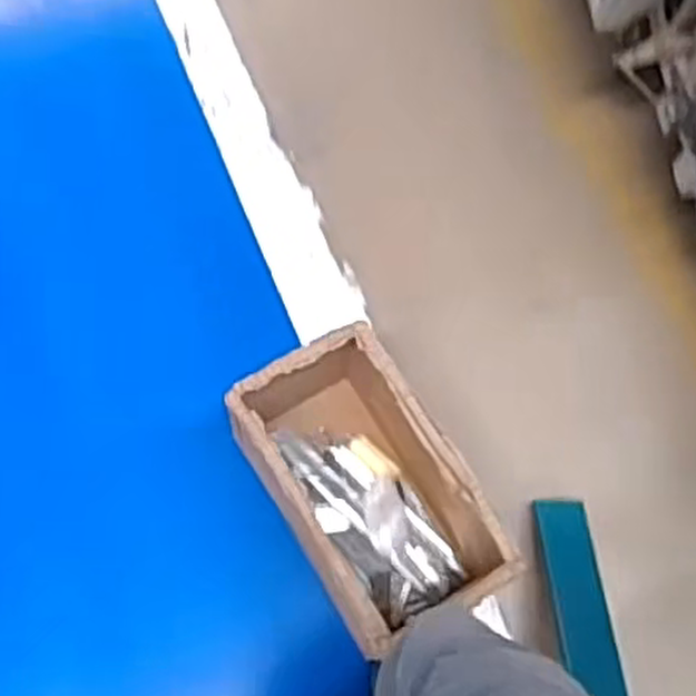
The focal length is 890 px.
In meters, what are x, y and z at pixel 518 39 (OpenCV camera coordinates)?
(0.298, -0.542, 1.613)

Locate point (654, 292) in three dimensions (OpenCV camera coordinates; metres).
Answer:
(0.533, -0.096, 1.606)

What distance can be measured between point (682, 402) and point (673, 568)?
30.1cm

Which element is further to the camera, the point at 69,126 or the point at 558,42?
the point at 69,126

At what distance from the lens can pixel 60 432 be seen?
211.2cm

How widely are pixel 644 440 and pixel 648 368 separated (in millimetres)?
132

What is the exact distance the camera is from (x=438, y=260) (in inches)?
65.10

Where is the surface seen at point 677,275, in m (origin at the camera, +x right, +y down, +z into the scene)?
(0.563, -0.123, 1.578)

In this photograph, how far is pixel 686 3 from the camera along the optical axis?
146.9 centimetres

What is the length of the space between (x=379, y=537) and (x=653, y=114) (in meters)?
0.844

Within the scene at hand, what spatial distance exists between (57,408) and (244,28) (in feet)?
3.223

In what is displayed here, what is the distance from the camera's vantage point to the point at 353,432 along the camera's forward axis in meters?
1.511

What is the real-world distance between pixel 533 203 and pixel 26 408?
1.257m

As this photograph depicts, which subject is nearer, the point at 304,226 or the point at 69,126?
the point at 304,226

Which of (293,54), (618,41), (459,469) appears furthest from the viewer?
(293,54)

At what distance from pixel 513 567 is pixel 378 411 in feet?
1.240

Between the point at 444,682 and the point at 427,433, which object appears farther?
the point at 427,433

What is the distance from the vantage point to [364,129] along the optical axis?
1.671m

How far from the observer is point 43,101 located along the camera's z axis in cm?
196.1

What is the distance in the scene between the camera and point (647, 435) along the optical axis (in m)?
1.647

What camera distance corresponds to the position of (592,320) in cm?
165.0

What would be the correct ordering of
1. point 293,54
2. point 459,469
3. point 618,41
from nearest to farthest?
point 459,469 < point 618,41 < point 293,54

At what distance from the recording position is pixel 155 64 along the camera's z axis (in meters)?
1.992
